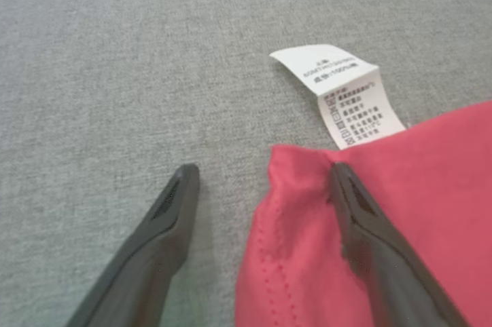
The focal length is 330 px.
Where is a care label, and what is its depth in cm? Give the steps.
Location: (342, 79)
Opposite edges: (318, 105), (374, 64)
Size in the image = sqrt((374 - 318)^2 + (105 - 64)^2) = 69 px
Real size: about 2.4 cm
Depth = focal length * real size / size in the image = 330 * 2.4 / 69 = 11.5 cm
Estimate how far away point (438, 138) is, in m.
0.11
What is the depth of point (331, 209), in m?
0.10
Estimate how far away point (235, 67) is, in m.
0.13
